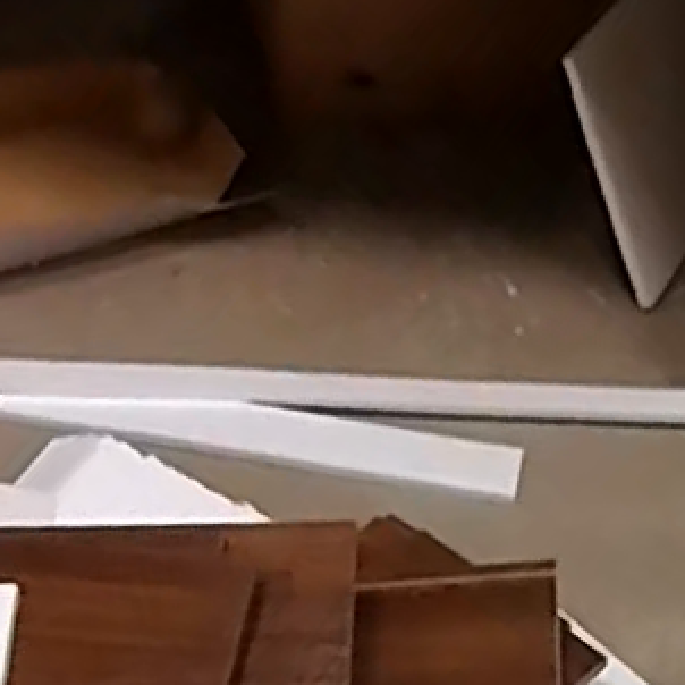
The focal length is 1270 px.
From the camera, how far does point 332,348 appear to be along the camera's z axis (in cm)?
145.7

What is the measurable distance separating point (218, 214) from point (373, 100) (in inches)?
13.33

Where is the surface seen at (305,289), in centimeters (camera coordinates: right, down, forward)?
(-4.5, -6.2, 153.3)

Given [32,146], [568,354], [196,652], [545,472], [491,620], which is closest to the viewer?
[196,652]

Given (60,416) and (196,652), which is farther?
(60,416)

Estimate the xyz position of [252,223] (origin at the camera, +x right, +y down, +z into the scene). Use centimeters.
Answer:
(-11.1, -14.7, 161.3)

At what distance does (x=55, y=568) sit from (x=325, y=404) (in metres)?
0.49

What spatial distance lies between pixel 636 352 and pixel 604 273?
15.5 centimetres

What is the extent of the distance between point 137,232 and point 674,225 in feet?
2.22

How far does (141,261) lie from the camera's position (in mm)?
1570

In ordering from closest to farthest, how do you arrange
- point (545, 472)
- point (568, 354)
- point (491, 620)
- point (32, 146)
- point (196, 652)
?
point (196, 652), point (491, 620), point (545, 472), point (568, 354), point (32, 146)

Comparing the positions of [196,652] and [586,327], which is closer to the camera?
[196,652]

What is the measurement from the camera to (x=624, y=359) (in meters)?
1.43

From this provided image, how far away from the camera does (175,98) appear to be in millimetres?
1667

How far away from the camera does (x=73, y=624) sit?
0.87 m

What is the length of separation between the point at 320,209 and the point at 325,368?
0.912 ft

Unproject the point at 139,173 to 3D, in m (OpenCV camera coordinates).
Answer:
(-0.260, -0.214, 1.666)

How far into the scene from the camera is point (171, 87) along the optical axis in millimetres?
1660

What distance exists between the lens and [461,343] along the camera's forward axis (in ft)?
4.79

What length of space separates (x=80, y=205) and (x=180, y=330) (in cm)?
23.6

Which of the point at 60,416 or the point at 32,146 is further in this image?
the point at 32,146

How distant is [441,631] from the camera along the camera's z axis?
93.6 centimetres

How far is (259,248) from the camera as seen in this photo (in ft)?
5.19
